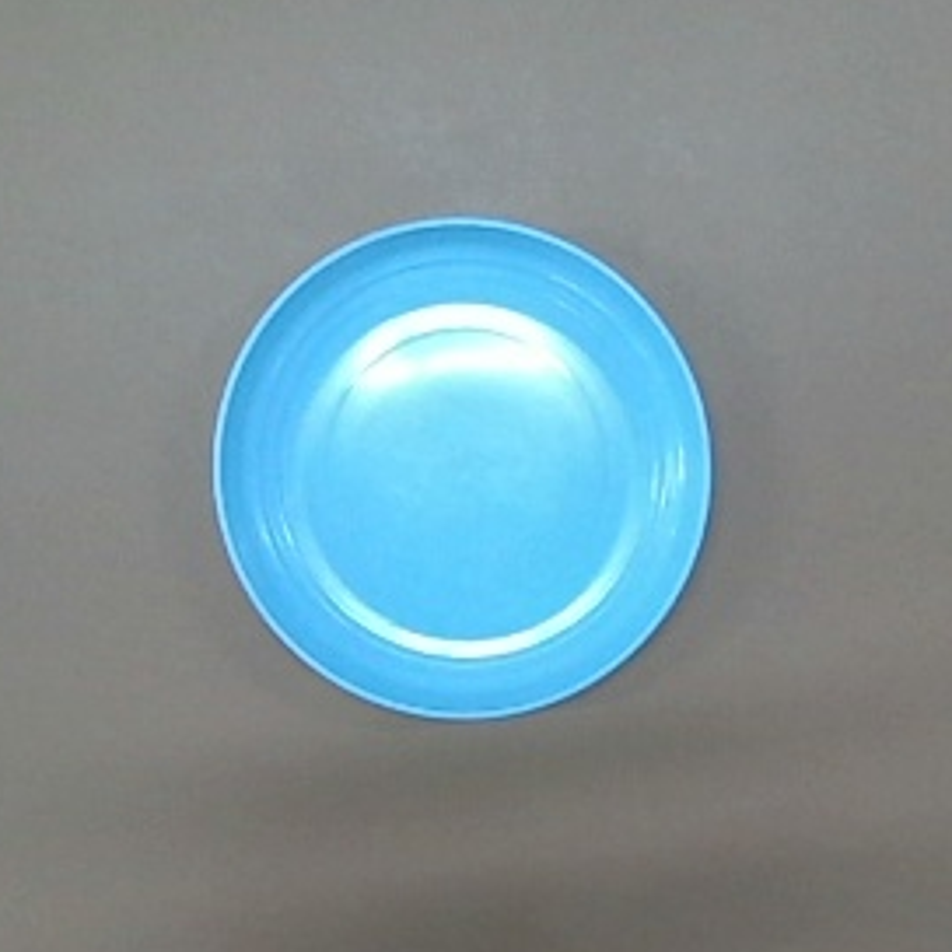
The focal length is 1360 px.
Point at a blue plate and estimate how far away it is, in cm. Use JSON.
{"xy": [463, 435], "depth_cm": 55.3}
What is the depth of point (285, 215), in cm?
54.5
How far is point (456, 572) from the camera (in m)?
0.561
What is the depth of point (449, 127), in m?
0.540
